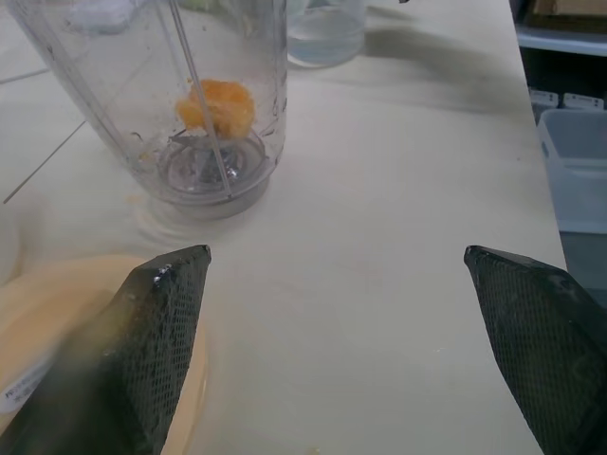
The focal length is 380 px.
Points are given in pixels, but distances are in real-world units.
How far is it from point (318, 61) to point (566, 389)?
36.9 cm

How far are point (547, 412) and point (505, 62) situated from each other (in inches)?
15.26

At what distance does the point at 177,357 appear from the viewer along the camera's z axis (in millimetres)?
74

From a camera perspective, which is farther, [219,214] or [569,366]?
[219,214]

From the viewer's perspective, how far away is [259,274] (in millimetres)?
219

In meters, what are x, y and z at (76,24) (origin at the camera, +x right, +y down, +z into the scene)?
(-0.080, -0.073, 0.131)

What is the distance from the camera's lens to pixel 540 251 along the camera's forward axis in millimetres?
218

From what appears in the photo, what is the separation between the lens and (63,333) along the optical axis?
18.7 centimetres

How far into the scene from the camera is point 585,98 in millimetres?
1025

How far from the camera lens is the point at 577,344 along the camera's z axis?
5.9 cm

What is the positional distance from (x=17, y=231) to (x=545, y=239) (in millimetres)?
335

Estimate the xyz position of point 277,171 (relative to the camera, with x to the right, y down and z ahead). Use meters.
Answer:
(-0.018, -0.042, 0.274)

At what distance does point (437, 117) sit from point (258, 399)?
256 millimetres

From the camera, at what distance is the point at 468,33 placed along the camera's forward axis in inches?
15.78

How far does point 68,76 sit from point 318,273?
0.152m

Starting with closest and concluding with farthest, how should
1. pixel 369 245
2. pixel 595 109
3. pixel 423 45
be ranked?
pixel 369 245
pixel 423 45
pixel 595 109

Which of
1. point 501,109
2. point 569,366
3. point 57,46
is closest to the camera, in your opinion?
point 569,366

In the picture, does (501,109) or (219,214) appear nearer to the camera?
(219,214)

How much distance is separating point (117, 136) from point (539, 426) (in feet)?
0.637

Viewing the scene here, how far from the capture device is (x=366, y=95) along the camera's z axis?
0.331m

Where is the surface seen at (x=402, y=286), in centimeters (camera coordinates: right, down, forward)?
(5.6, 3.2, 20.6)

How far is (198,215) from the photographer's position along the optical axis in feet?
0.804

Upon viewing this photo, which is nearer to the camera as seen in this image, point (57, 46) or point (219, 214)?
point (57, 46)
